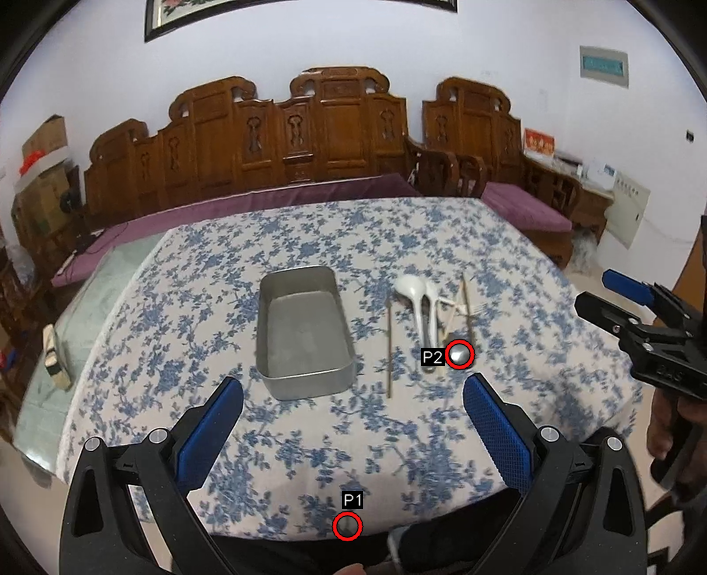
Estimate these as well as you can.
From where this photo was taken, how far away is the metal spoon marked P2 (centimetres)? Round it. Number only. 38
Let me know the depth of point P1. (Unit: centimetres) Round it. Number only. 21
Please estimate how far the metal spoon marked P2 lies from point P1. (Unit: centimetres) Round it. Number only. 28
